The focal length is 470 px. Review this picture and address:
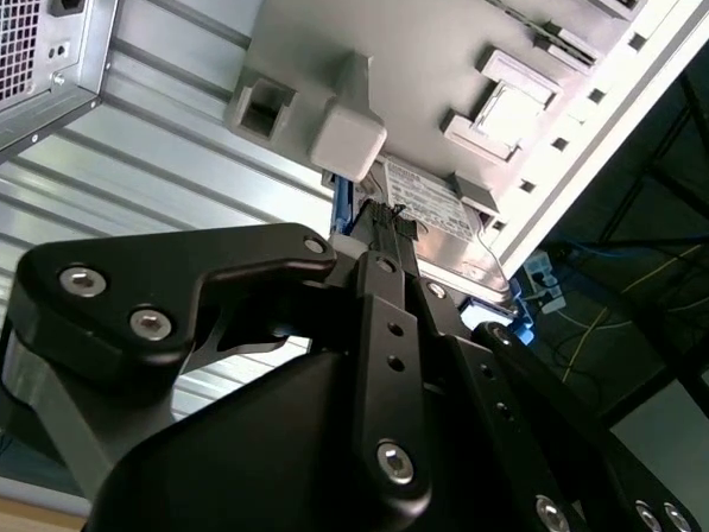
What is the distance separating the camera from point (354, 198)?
260mm

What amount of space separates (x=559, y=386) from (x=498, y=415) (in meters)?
0.035

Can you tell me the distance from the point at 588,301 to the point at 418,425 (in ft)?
5.023

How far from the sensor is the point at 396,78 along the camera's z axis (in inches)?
12.66

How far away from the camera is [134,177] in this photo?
0.370 meters

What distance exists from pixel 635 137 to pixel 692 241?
0.312 meters

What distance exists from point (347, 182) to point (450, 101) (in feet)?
0.349

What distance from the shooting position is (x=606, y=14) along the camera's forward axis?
0.296 m

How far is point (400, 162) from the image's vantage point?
347 mm

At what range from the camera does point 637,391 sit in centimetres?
164.8

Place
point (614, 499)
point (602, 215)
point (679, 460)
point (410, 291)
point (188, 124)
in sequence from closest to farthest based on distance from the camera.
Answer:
point (614, 499)
point (410, 291)
point (188, 124)
point (602, 215)
point (679, 460)

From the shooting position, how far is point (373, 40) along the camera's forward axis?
0.309 metres

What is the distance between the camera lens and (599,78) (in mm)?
326

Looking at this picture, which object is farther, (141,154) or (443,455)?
(141,154)

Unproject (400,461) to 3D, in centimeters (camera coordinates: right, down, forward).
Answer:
(0.7, 2.7, 6.5)

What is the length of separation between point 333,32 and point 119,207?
22.1cm

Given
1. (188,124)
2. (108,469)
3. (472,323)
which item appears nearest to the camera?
(108,469)

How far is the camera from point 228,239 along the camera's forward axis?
0.326ft

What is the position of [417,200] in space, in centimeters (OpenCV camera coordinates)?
(3.9, -4.1, 29.4)

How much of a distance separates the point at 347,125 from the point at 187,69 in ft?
0.604

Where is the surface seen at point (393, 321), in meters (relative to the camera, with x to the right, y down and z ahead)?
(0.008, 0.011, 0.096)

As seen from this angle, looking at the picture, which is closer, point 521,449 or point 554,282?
point 521,449

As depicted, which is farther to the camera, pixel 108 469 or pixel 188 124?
pixel 188 124
